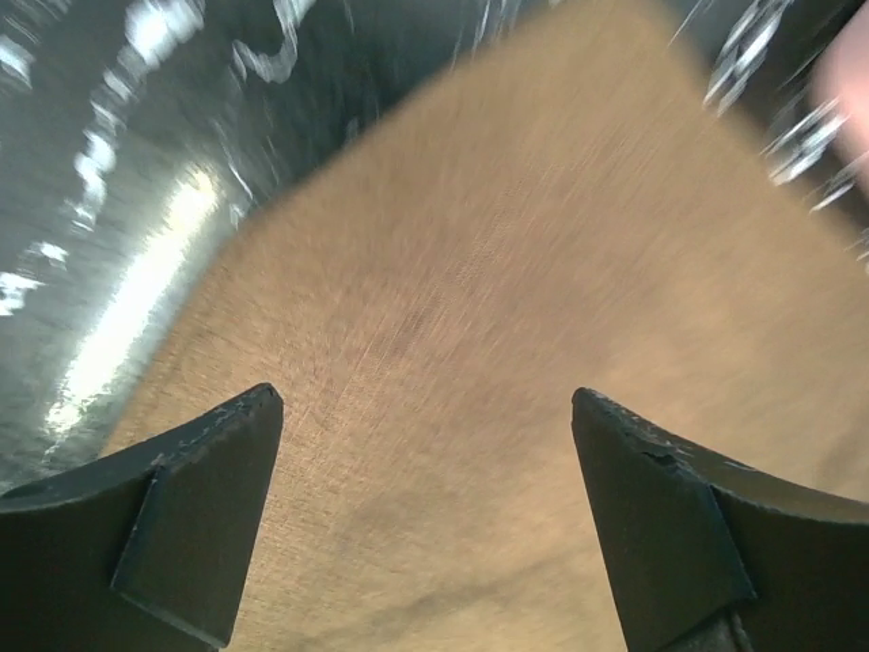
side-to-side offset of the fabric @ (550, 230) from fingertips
It's 2.3 inches to the right.
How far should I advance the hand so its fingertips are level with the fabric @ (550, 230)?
5.0 inches forward.
